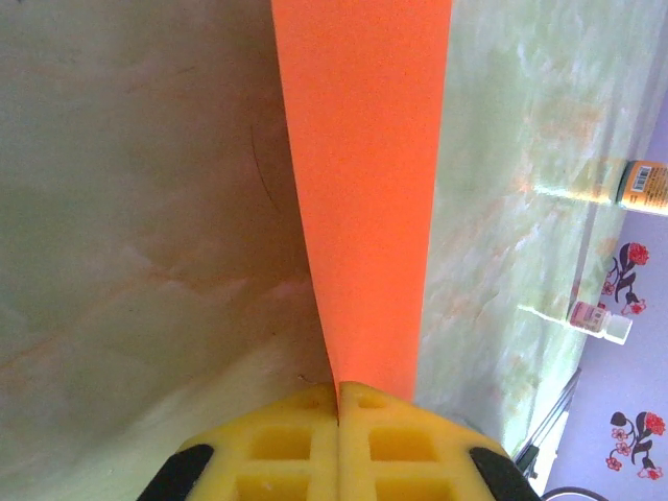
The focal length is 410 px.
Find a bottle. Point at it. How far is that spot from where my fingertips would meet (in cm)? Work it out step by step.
Where the fingertips would meet: pixel (338, 378), depth ≈ 9.5 cm
Bottle: pixel (642, 186), depth ≈ 41.6 cm
Ahead = object depth - fingertip depth = 41.6 - 9.5 = 32.1 cm
Right of the fingertips ≈ 31.5 cm
Down from the fingertips ≈ -9.5 cm
Straight-line distance = √(ahead² + right² + down²) = √(32.1² + 31.5² + (-9.5)²) = 46.0 cm
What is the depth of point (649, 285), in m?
0.558
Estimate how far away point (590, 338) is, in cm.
61.9
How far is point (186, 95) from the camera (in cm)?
7.6
